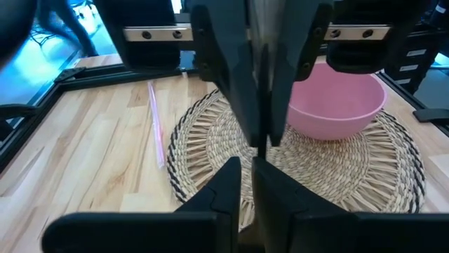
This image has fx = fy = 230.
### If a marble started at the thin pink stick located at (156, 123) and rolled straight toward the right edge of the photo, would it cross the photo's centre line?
Yes.

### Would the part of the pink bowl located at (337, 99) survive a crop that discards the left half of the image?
Yes.

